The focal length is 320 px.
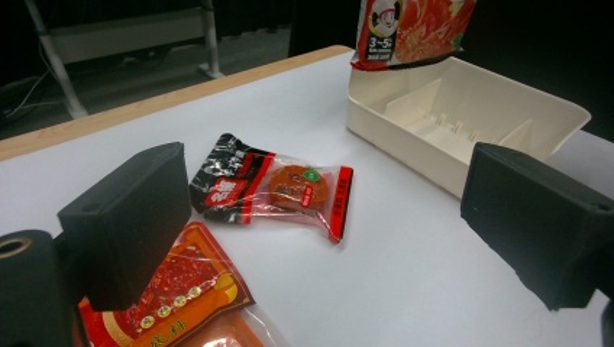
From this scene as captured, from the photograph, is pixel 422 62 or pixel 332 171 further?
pixel 422 62

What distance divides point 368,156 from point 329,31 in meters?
1.310

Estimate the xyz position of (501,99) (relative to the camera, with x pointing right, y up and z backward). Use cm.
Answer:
(24.0, 9.2, -38.5)

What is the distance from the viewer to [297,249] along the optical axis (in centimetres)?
27.7

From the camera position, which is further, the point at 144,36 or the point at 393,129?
the point at 144,36

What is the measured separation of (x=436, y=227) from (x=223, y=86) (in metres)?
0.394

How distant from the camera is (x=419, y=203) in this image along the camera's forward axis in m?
0.334

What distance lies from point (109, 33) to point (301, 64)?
1329mm

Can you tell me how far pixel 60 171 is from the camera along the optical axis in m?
0.321

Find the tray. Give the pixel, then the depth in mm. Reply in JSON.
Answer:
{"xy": [404, 136], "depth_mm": 351}

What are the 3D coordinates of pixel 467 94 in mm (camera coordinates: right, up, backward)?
(211, 105, -413)

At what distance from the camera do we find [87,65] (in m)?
1.802

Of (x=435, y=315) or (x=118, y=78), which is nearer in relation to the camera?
(x=435, y=315)

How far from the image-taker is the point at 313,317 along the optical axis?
23.2 centimetres

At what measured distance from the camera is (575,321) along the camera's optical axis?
247 mm

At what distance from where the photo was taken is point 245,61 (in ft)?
7.053

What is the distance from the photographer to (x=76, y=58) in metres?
1.426

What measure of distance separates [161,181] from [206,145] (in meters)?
0.311

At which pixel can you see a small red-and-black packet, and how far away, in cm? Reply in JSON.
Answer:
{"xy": [280, 187], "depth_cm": 30.4}
